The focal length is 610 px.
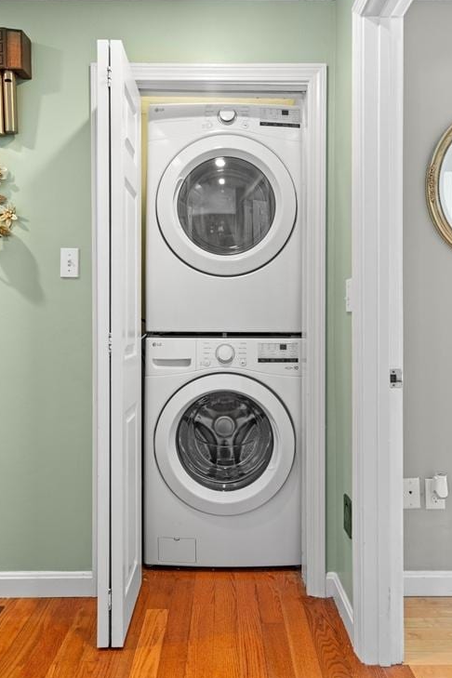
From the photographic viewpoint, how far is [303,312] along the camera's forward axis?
2.55m

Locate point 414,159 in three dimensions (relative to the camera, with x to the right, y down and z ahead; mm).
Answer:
(756, -720, 2444)

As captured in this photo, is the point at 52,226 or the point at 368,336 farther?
the point at 52,226

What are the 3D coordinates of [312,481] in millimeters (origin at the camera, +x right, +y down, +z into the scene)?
(346, 572, 2459)

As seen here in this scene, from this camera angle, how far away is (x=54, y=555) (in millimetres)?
2462

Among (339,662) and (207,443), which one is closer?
(339,662)

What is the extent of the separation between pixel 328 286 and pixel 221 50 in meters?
1.03

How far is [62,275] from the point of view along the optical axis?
2.43 meters

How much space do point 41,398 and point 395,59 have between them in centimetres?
178

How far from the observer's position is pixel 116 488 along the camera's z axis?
202cm

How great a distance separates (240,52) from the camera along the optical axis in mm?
2422

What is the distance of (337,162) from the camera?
236 cm

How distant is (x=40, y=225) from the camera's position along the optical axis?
95.8 inches

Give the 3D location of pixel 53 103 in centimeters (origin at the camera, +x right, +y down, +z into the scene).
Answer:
(-69, -93, 241)

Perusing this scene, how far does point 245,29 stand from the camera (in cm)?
242

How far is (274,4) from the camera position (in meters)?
2.42

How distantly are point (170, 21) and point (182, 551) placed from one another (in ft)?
7.18

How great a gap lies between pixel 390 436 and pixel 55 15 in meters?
2.04

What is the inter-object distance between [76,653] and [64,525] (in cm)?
55

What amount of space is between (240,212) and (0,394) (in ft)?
4.11

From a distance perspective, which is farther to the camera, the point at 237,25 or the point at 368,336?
the point at 237,25
